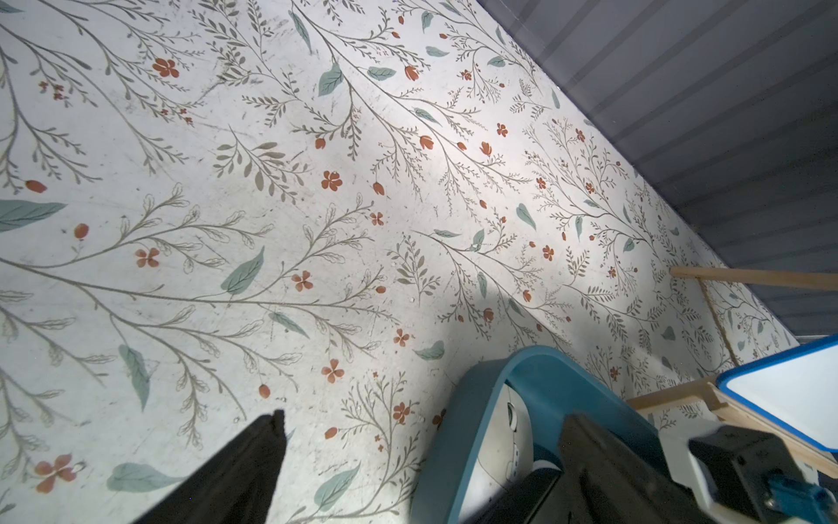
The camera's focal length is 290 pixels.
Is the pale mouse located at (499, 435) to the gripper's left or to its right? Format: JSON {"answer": "right"}
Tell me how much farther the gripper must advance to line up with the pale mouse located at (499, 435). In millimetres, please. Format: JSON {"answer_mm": 66}
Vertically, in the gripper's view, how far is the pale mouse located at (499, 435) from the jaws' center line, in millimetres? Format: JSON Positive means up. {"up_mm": -101}
